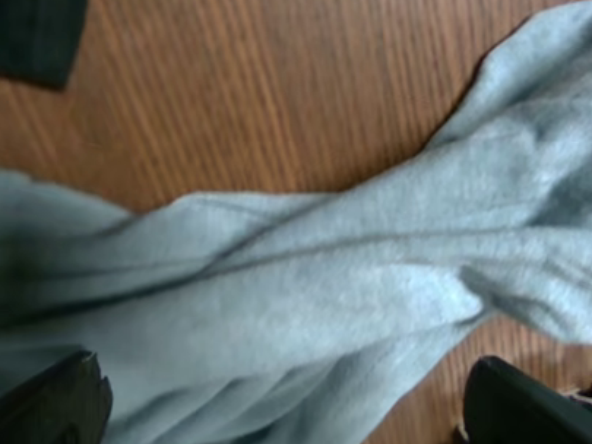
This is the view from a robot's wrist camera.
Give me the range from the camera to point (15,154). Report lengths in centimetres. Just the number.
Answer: 10.5
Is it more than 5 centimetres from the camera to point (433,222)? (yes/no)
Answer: Yes.
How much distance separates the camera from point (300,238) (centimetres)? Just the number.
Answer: 10.8
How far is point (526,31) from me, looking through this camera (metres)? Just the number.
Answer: 0.117
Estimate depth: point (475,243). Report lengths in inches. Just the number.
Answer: 3.9
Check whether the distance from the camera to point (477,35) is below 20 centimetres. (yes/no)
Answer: Yes.
